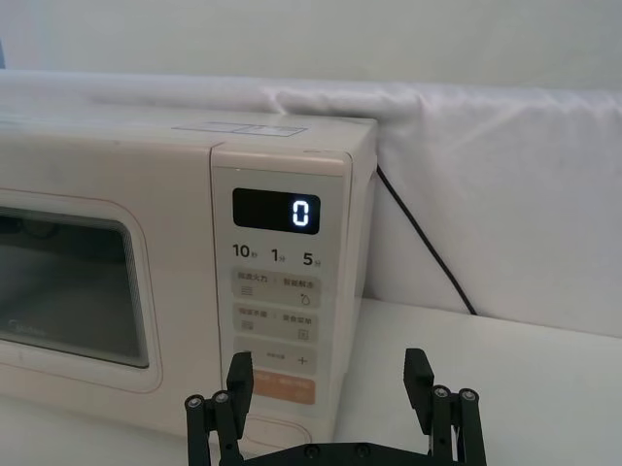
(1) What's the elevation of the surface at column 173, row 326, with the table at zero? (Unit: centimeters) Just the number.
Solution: 12.6
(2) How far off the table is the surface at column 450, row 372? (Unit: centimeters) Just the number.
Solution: 0.0
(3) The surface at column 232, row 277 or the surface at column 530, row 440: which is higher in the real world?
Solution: surface at column 232, row 277
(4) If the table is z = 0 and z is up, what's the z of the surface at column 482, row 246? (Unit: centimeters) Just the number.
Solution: 10.6
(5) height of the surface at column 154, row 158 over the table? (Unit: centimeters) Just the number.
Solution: 24.4
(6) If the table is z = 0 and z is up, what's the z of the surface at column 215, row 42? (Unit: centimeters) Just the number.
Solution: 34.5
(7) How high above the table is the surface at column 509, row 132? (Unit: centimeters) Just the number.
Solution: 24.9
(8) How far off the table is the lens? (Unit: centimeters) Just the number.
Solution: 29.0
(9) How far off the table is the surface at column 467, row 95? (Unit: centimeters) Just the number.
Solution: 28.6
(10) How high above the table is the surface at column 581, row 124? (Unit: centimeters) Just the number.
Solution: 26.2
